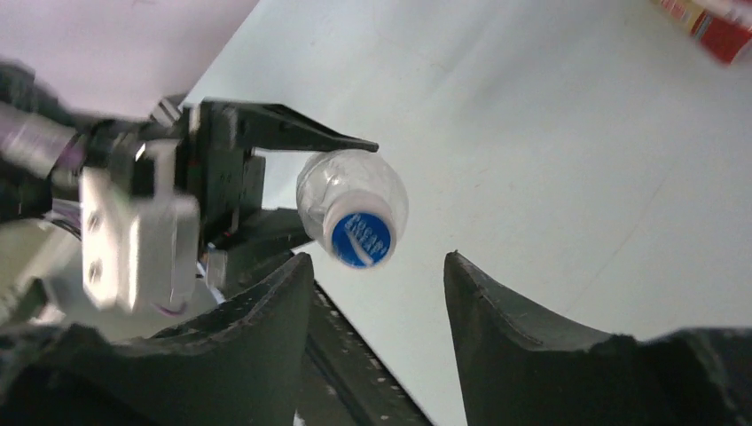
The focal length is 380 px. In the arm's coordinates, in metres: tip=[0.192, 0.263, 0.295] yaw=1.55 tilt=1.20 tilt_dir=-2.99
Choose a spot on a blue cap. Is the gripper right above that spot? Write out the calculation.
Blue cap: at (359, 239)
Where the gripper would land: (386, 262)
Gap right in the picture ≈ -0.009 m
Gap up in the picture ≈ 0.009 m
Picture right, in the arm's axes = (cos(yaw), sin(yaw)) = (cos(1.55), sin(1.55)) = (0.021, 1.000)
Picture up, in the arm's axes = (-sin(yaw), cos(yaw)) = (-1.000, 0.021)
Move = gap right × picture right + gap up × picture up = -0.009 × (0.021, 1.000) + 0.009 × (-1.000, 0.021) = (-0.009, -0.009) m
Target = tip + move = (0.192, 0.263) + (-0.009, -0.009) = (0.183, 0.254) m
Length of the move = √((-0.009)² + (-0.009)²) = 0.013 m
Lined up (within 0.02 m)? 0.013 < 0.02, so yes
